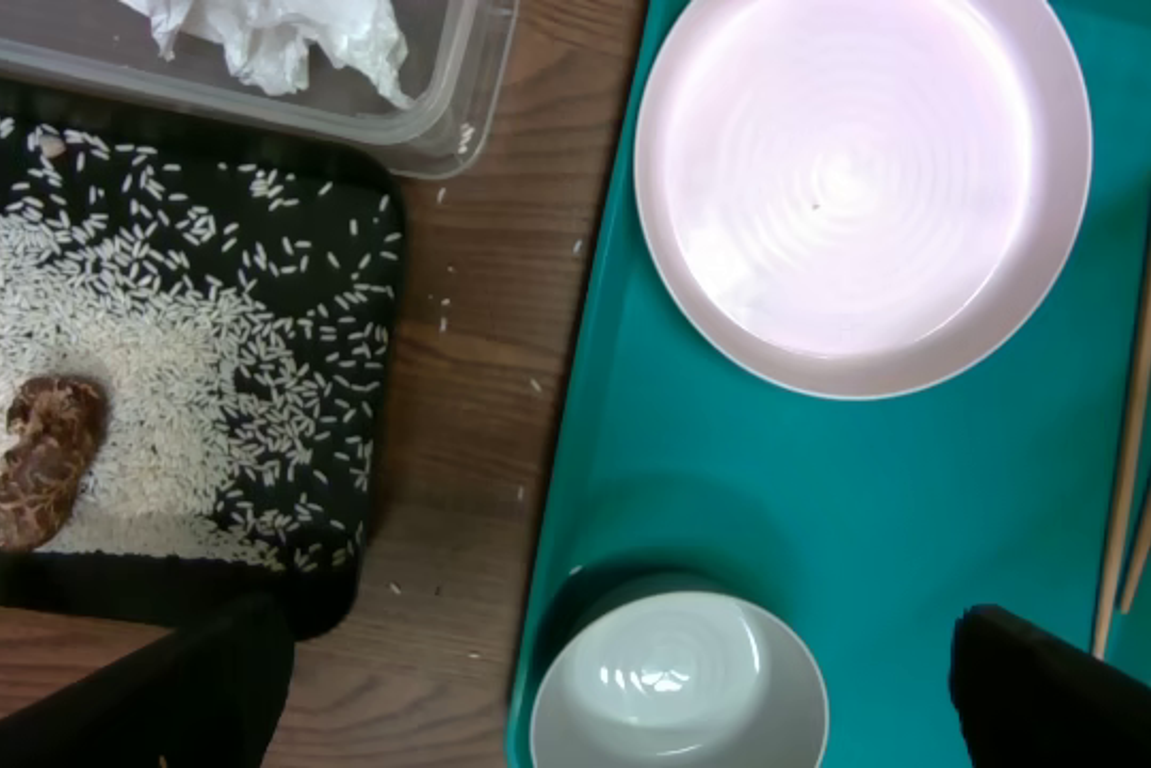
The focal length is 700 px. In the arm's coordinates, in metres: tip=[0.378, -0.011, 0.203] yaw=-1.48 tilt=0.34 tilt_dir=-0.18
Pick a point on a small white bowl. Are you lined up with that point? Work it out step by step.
Small white bowl: pixel (687, 683)
Spot straight below the gripper: (576, 406)
Error right in the image ≈ 0.052 m
Error up in the image ≈ -0.132 m
Image right, in the arm's axes = (cos(yaw), sin(yaw)) = (cos(-1.48), sin(-1.48)) = (0.091, -0.996)
Image up, in the arm's axes = (-sin(yaw), cos(yaw)) = (0.996, 0.091)
Move = error right × image right + error up × image up = 0.052 × (0.091, -0.996) + (-0.132) × (0.996, 0.091) = (-0.127, -0.064) m
New position = tip + move = (0.378, -0.011) + (-0.127, -0.064) = (0.251, -0.075) m
Distance to move = √((-0.127)² + (-0.064)²) = 0.142 m
Lined up (within 0.02 m)? 0.142 ≥ 0.02, so no
